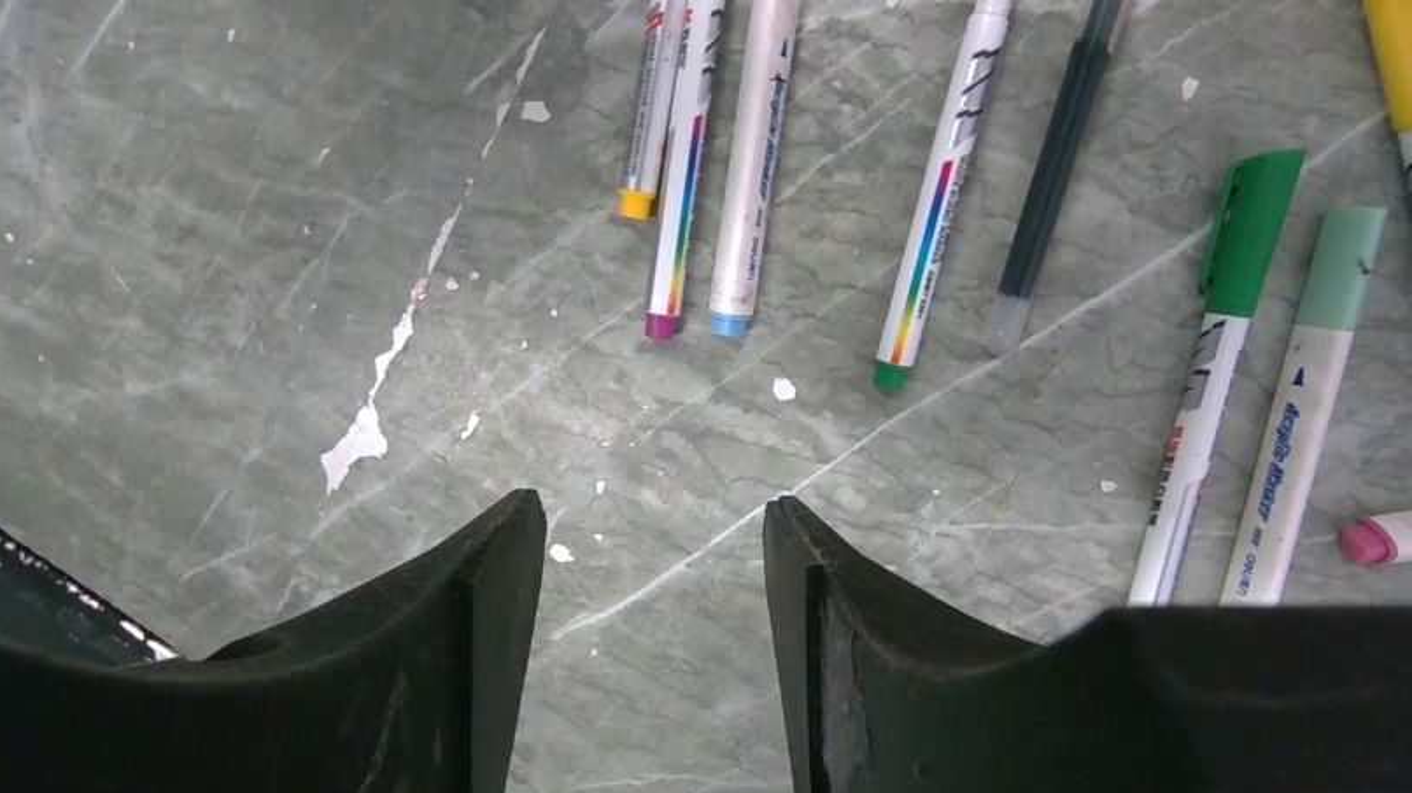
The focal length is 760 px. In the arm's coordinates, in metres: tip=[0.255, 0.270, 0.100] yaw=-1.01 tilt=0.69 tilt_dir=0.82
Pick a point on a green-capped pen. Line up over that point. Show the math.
Green-capped pen: at (1214, 359)
Where the gripper would land: (727, 417)
Offset right in the picture ≈ 0.130 m
Offset up in the picture ≈ 0.023 m
Picture right, in the arm's axes = (cos(yaw), sin(yaw)) = (cos(-1.01), sin(-1.01)) = (0.532, -0.847)
Picture up, in the arm's axes = (-sin(yaw), cos(yaw)) = (0.847, 0.532)
Move = offset right · picture right + offset up · picture up = 0.130 · (0.532, -0.847) + 0.023 · (0.847, 0.532) = (0.089, -0.098) m
Target = tip + move = (0.255, 0.270) + (0.089, -0.098) = (0.344, 0.172) m
Distance to move = √(0.089² + (-0.098)²) = 0.132 m
Lined up before moving (within 0.02 m)? 0.132 ≥ 0.02, so no
